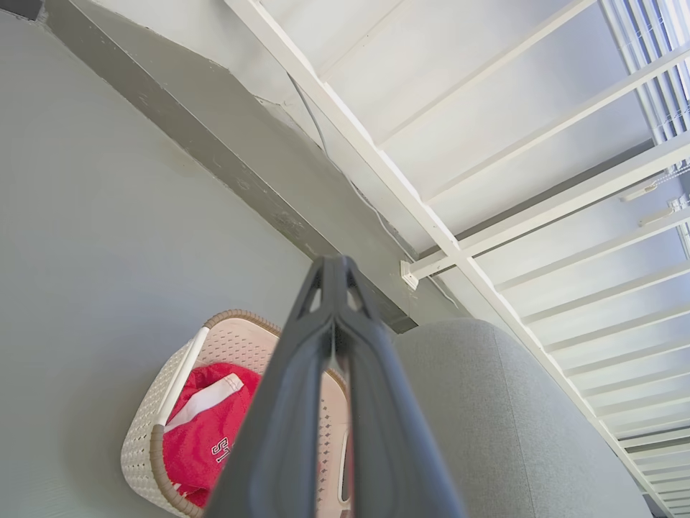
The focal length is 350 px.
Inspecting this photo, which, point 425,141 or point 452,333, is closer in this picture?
point 452,333

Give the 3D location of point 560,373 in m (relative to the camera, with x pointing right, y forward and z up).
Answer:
(0.785, 1.328, -0.417)

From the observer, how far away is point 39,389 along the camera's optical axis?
366 millimetres

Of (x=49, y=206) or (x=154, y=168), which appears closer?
(x=49, y=206)

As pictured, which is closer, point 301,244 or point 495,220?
point 301,244

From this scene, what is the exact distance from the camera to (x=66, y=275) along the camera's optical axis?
0.432 metres

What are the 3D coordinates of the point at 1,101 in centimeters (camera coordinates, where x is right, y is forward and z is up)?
(-49.4, 44.6, 22.7)

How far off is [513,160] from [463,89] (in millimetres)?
422

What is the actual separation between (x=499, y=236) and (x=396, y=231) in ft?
1.106

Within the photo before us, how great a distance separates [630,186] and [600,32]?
1.302ft

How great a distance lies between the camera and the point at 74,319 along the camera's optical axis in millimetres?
420

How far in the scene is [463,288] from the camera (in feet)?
4.498

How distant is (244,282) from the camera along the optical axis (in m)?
0.673

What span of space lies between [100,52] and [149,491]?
68.9cm

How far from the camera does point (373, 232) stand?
1.059m

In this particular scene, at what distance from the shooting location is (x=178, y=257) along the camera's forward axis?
58.1 centimetres

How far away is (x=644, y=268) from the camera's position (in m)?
1.091

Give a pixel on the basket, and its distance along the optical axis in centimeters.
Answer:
(149, 447), 31.3 centimeters
